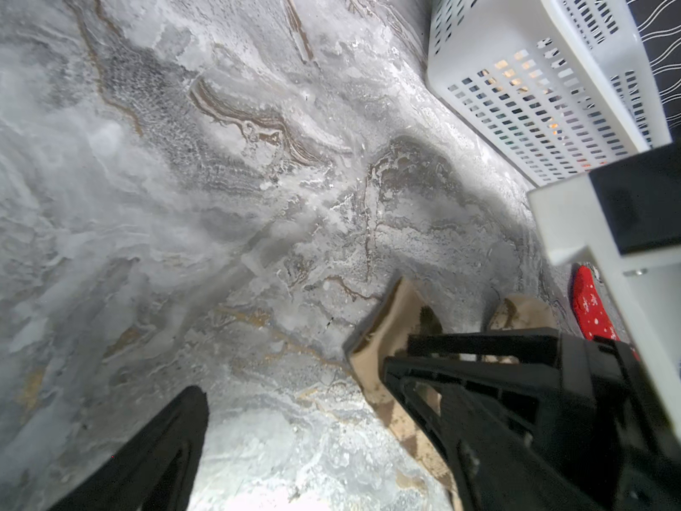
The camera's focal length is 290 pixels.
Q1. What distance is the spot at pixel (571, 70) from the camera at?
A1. 20.0 cm

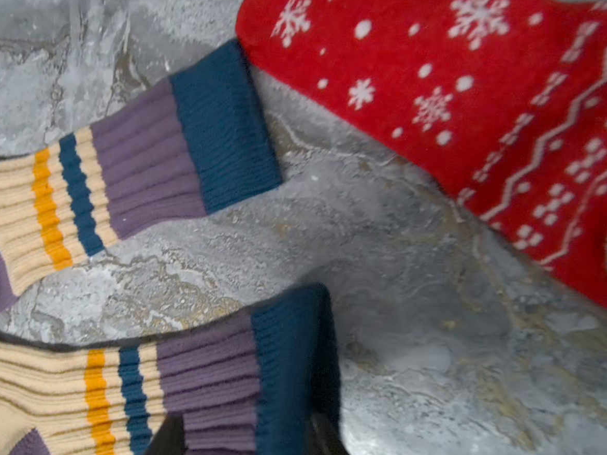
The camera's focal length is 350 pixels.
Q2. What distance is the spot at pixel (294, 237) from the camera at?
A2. 17.2 cm

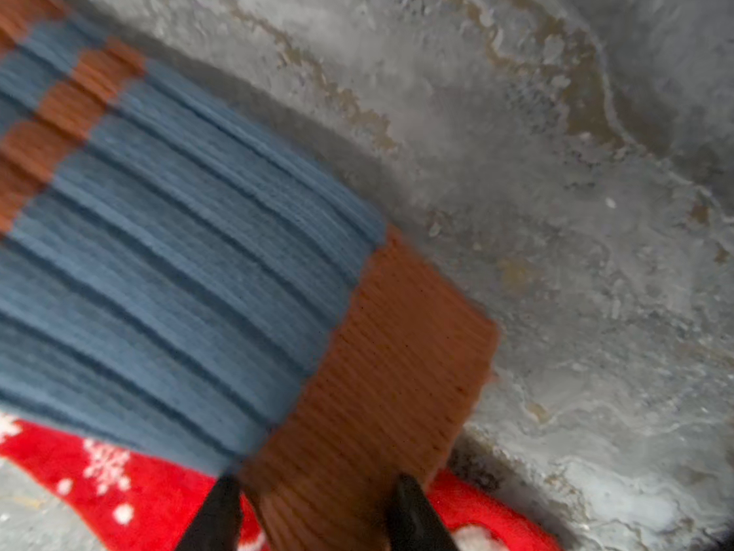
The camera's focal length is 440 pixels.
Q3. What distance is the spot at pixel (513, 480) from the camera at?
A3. 13.5 cm

